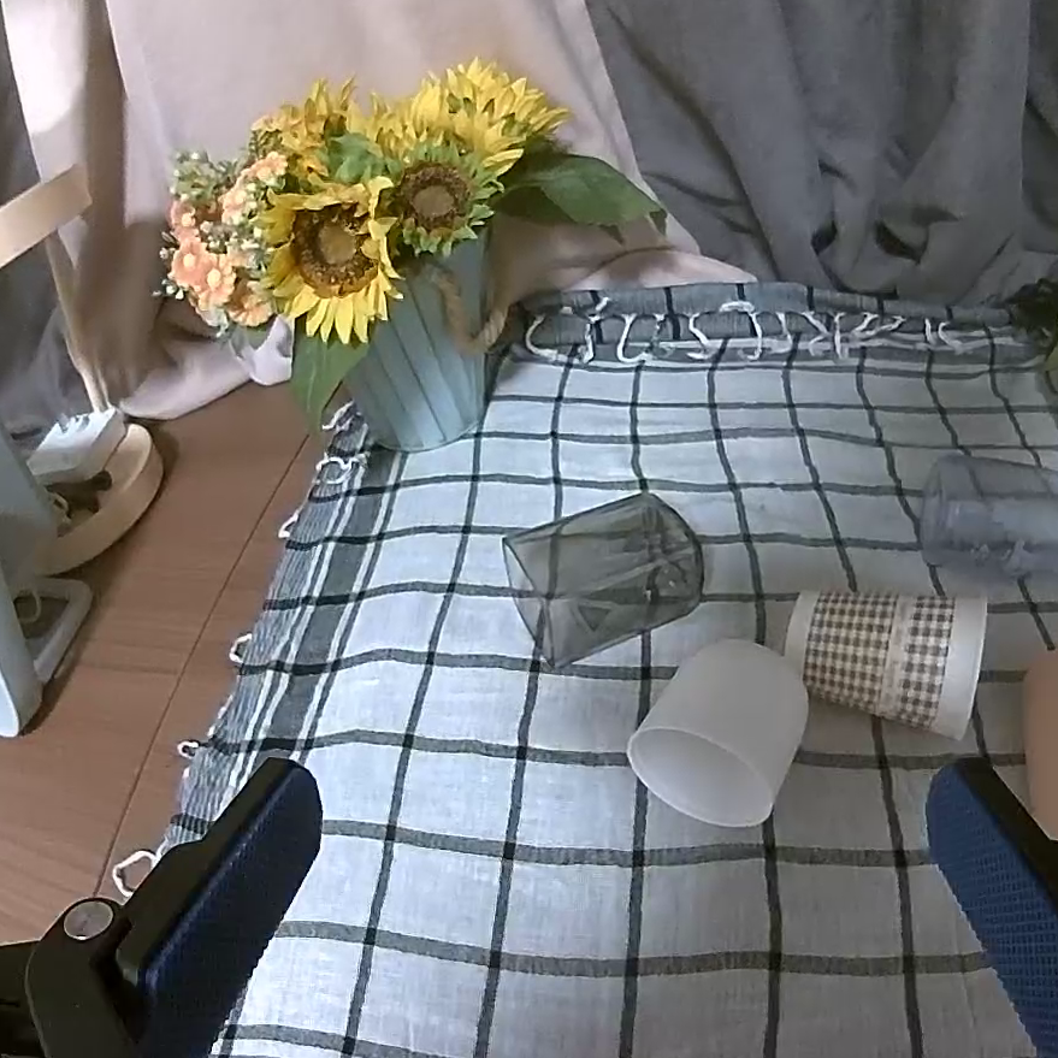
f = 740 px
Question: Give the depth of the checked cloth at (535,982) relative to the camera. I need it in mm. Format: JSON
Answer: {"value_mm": 272}

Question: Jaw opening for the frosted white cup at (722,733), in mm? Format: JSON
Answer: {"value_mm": 61}

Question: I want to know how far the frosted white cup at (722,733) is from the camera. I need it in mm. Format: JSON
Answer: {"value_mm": 285}

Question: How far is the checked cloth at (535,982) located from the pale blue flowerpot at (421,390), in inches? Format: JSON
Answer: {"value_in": 15.4}

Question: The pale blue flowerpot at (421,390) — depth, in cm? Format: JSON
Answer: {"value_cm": 50.4}

